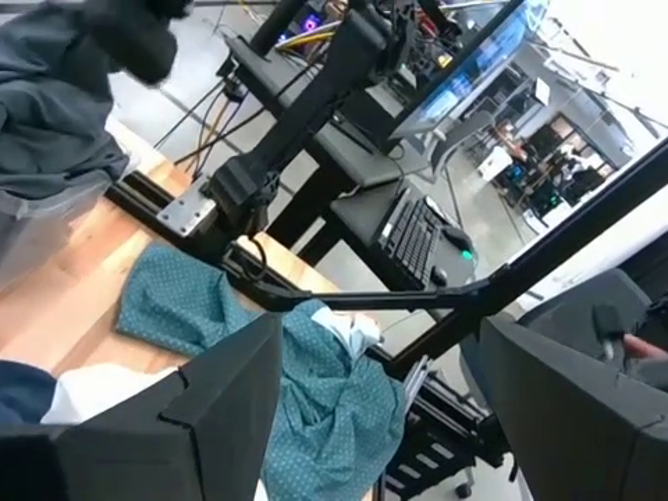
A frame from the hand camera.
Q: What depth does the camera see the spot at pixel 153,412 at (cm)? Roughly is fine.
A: 6 cm.
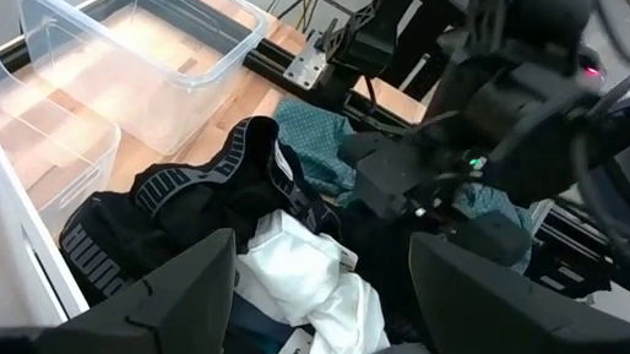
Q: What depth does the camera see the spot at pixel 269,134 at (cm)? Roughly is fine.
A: 46 cm.
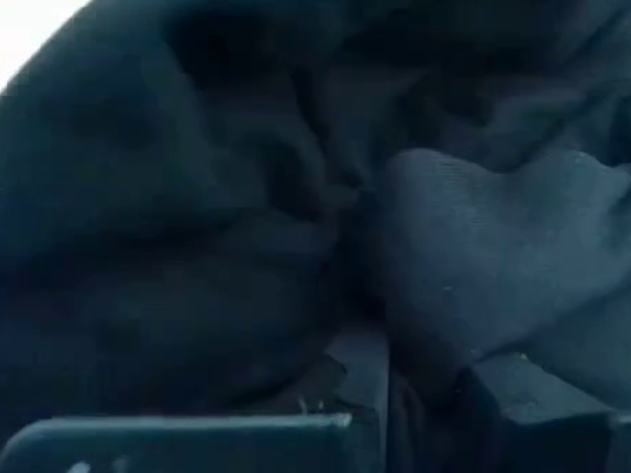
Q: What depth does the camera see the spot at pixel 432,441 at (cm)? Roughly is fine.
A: 8 cm.
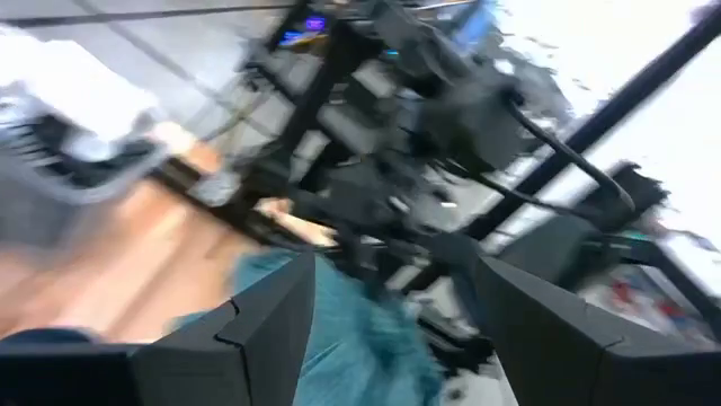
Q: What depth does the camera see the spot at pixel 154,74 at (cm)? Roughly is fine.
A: 240 cm.
